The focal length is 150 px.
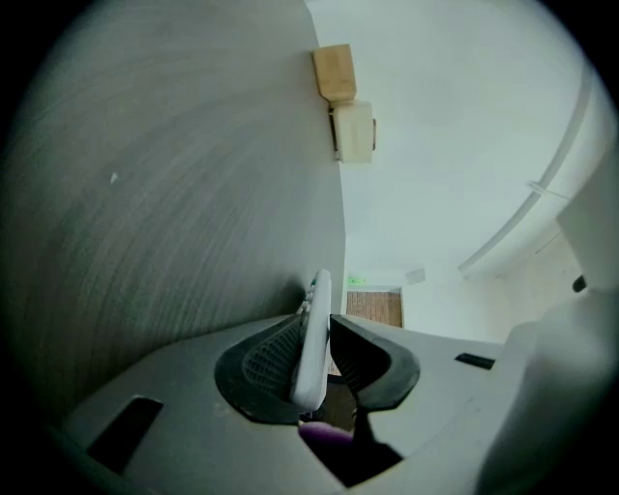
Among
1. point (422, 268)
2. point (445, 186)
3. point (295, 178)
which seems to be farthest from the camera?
point (422, 268)

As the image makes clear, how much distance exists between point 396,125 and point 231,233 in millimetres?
688

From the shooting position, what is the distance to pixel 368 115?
1.114 ft

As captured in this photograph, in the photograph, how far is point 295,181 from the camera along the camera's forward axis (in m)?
0.145

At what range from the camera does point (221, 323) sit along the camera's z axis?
6.6cm

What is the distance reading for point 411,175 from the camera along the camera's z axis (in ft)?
1.946

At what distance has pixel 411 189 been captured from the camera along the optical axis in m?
0.661

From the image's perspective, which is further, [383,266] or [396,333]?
[383,266]

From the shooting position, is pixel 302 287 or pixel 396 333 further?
pixel 302 287

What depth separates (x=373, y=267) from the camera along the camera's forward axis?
1.489 metres

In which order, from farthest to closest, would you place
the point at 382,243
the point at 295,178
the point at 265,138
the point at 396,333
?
the point at 382,243, the point at 295,178, the point at 265,138, the point at 396,333

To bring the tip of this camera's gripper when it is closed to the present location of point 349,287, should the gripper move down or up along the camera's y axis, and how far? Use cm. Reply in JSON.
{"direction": "down", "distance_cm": 46.1}

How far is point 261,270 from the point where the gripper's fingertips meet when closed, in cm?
5.8

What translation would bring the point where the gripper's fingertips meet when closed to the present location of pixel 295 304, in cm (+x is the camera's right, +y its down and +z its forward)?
(-2.7, 0.9, 3.7)

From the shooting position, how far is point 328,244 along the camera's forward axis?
1.154 feet

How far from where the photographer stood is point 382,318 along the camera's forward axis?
1533 millimetres

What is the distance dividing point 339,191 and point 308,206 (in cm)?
50.4

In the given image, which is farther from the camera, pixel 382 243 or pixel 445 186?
pixel 382 243

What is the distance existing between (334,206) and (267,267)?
0.389 m

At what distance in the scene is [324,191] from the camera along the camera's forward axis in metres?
0.289

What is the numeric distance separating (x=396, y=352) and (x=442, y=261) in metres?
1.741

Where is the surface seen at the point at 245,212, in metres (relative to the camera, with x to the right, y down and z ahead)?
(-0.038, -0.018, 0.076)

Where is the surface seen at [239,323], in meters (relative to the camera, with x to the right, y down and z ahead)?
(-0.044, 0.047, 0.075)

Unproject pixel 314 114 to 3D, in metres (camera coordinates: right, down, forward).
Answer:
(0.002, -0.232, 0.208)

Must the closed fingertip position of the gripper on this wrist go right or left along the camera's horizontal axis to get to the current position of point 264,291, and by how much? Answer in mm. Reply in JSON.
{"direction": "left", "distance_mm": 42}

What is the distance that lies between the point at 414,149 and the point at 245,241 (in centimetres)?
74.7

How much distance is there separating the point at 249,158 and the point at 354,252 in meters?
1.280
